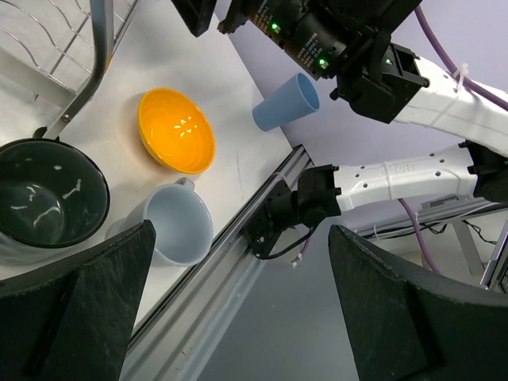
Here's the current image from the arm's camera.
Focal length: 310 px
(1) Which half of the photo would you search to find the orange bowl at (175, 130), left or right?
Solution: Left.
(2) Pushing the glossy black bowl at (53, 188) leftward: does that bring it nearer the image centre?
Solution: No.
